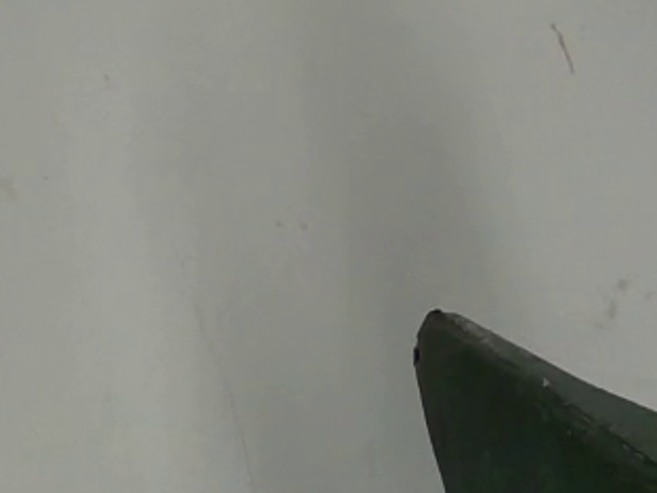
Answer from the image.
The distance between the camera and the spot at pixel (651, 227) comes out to 39 centimetres.
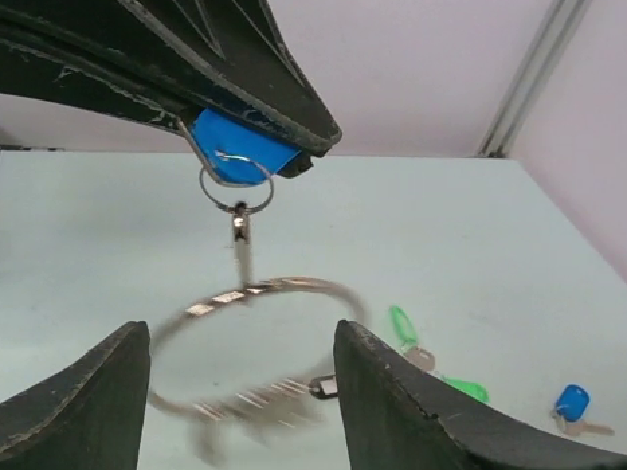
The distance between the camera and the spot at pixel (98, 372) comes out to 10 centimetres.
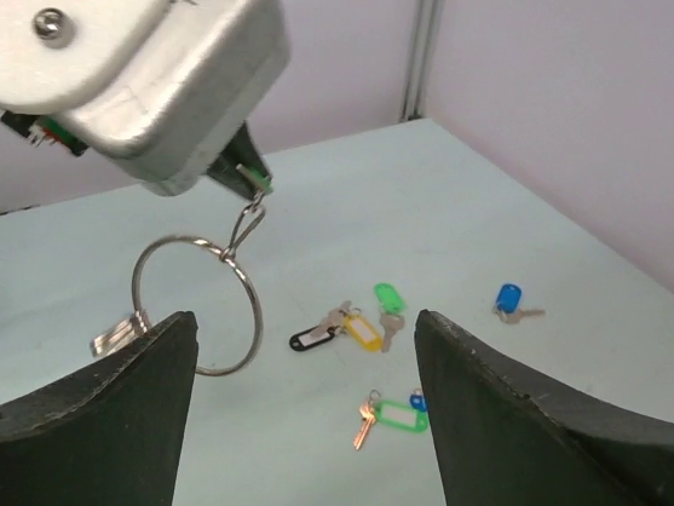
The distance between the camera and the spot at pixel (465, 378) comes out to 11 centimetres.
